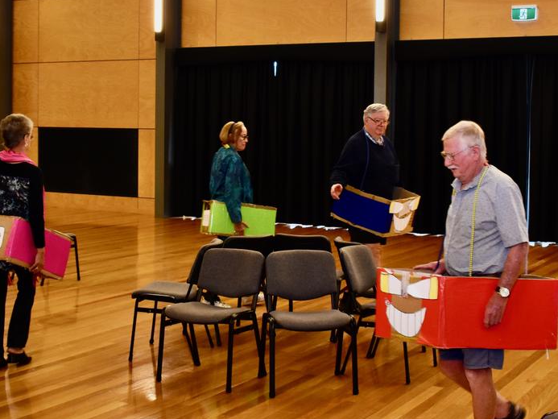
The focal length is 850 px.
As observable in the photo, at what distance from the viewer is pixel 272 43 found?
41.7ft

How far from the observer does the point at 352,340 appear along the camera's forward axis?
480cm

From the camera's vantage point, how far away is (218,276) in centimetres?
519

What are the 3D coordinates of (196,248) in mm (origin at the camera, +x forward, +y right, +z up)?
(10411, -1009, -474)

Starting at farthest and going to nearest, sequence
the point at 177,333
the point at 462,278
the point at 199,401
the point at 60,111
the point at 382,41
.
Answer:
the point at 60,111 > the point at 382,41 > the point at 177,333 > the point at 199,401 > the point at 462,278

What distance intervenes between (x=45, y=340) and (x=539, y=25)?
777 cm

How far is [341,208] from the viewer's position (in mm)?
5796

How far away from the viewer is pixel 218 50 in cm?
1301

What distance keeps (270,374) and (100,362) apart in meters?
1.25

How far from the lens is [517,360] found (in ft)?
18.5

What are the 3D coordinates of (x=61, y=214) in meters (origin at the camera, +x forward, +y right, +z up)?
(13.91, -3.53, -0.08)

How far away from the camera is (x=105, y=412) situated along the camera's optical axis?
14.7ft

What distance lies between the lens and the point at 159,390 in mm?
4883

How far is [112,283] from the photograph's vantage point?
813 cm

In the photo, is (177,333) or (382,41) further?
(382,41)

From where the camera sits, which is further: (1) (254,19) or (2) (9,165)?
(1) (254,19)

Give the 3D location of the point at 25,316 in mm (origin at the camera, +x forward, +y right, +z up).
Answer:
(5341, -1580, -664)

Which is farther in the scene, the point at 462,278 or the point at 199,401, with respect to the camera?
the point at 199,401

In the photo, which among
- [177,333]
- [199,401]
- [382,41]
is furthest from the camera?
[382,41]

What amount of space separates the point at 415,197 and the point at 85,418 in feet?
8.72

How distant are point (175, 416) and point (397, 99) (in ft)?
27.1

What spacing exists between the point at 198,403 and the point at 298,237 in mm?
1844

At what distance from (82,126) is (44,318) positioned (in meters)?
8.35
